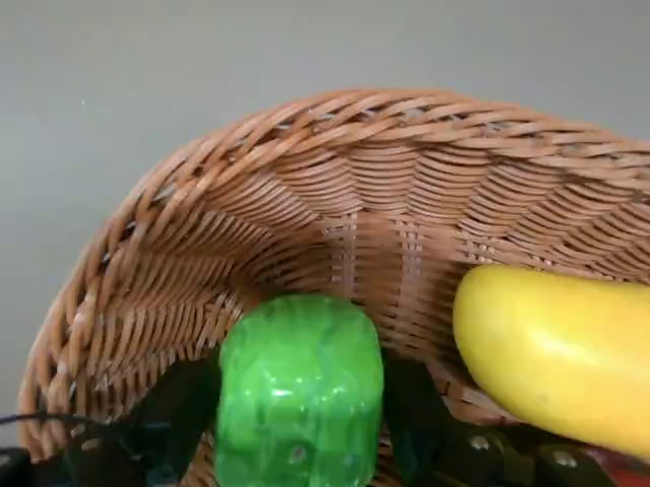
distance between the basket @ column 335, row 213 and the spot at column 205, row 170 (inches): 2.6
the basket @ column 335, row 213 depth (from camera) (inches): 6.9
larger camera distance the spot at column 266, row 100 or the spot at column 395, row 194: spot at column 266, row 100
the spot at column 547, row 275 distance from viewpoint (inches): 5.9
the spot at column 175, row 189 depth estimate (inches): 4.9
